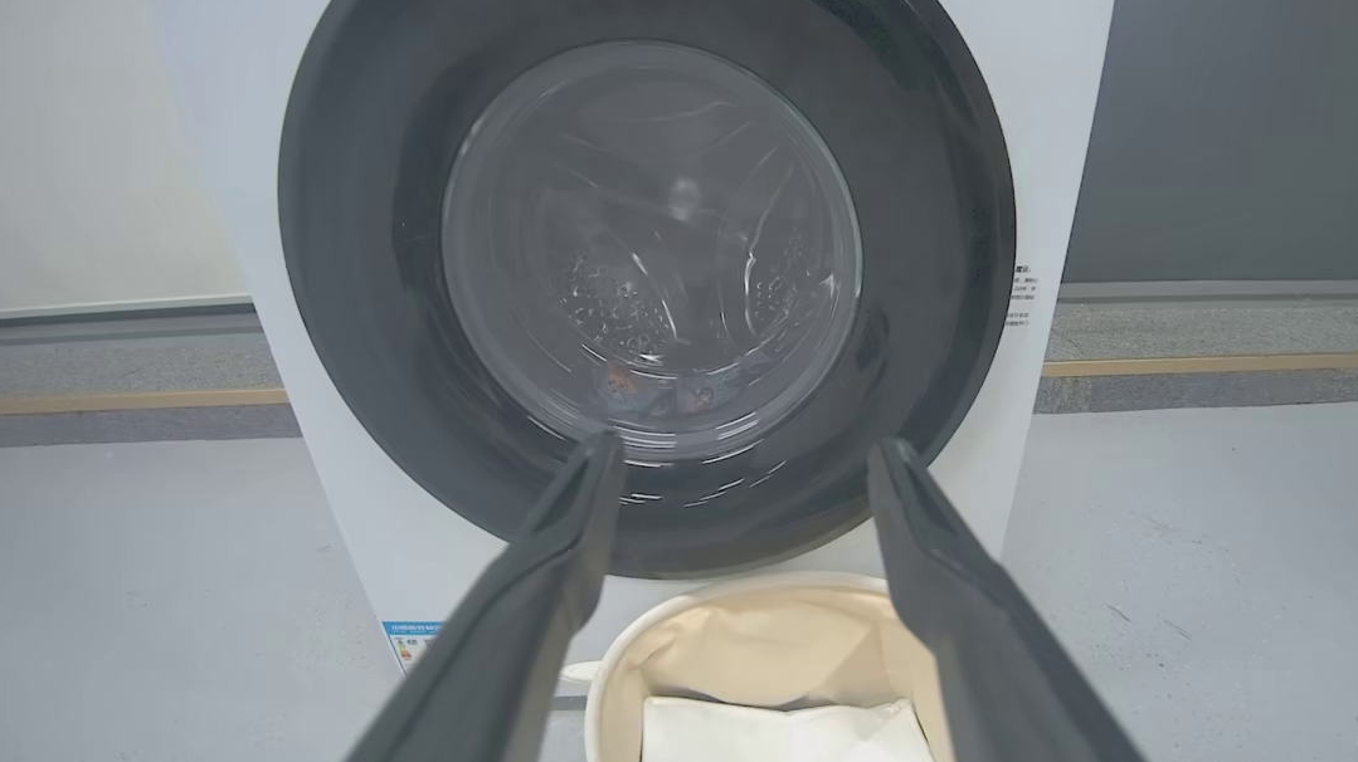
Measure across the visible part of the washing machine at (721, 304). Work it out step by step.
Real size ≈ 63.0 cm
Edge pixels: (257, 304), (1052, 304)
Apparent size = 1052 − 257 = 795 px
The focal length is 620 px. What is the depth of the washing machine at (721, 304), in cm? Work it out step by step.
Distance = focal length × real size ÷ apparent size = 620 × 63.0 ÷ 795 = 49.1 cm
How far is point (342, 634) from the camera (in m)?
0.835
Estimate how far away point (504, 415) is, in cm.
51.7
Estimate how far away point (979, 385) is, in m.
0.474
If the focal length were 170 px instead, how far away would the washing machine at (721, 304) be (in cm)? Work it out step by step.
Distance = focal length × real size ÷ apparent size = 170 × 63.0 ÷ 795 = 13.5 cm
